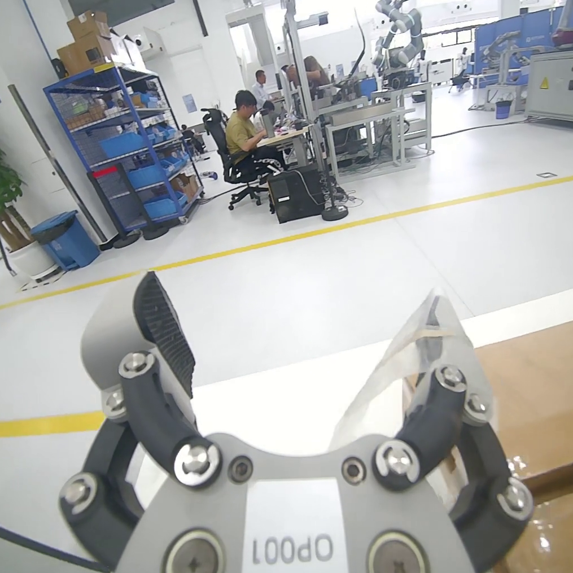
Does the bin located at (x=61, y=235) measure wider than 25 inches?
Nope

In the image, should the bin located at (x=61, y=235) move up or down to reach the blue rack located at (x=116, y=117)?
Up

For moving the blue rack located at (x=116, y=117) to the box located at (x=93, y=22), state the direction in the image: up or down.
Up

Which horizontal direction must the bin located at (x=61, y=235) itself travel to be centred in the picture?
Right

